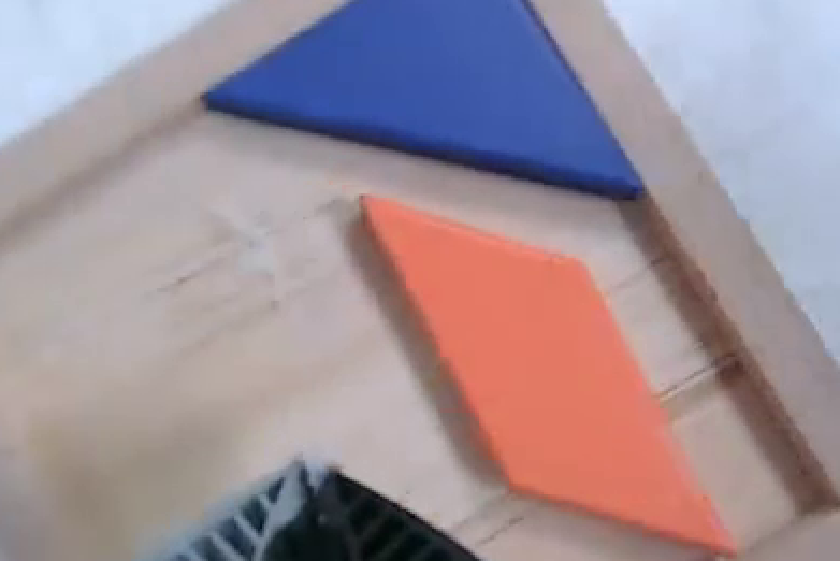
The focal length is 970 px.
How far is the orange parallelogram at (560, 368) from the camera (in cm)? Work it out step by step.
Real size ≈ 2.6 cm
Opposite edges: (473, 416), (622, 335)
Apparent size = √((622 − 473)² + (416 − 335)²) = 170 px
Depth = focal length × real size ÷ apparent size = 970 × 2.6 ÷ 170 = 14.8 cm
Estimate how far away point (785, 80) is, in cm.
14.9
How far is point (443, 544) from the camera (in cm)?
10.8
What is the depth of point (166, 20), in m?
0.154
